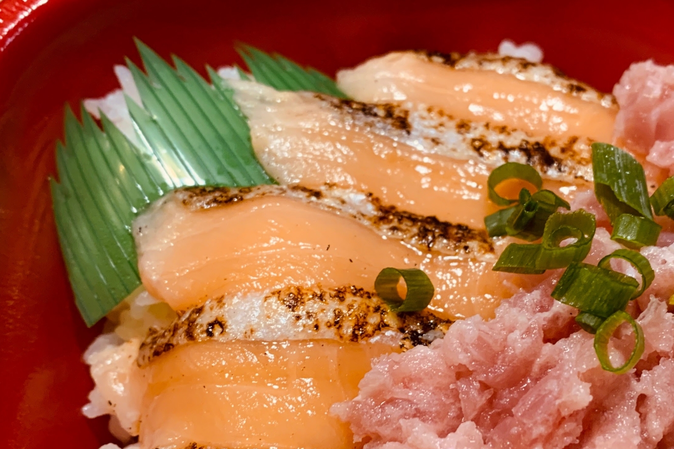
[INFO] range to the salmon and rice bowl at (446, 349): 14.4 cm
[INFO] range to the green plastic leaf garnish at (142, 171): 18.0 cm
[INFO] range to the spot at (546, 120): 18.8 cm
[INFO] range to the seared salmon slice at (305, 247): 15.9 cm
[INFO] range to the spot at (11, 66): 16.9 cm
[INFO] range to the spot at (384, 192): 17.4 cm
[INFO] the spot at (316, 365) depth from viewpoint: 15.0 cm
